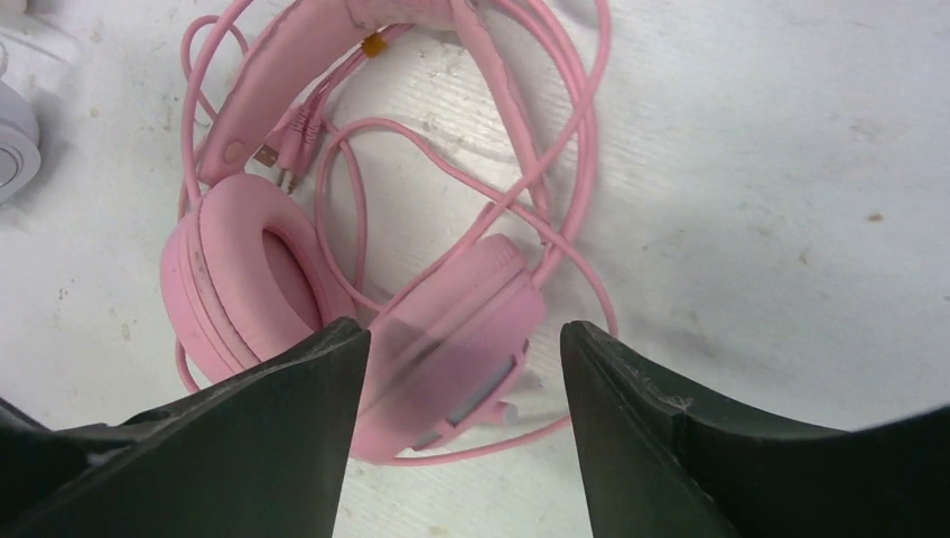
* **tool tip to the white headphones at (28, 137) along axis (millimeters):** 176
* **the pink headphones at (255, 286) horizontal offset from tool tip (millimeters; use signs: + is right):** -78
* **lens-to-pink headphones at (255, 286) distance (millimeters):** 183
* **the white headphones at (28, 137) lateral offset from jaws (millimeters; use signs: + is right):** -276
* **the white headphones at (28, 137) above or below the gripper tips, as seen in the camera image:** above
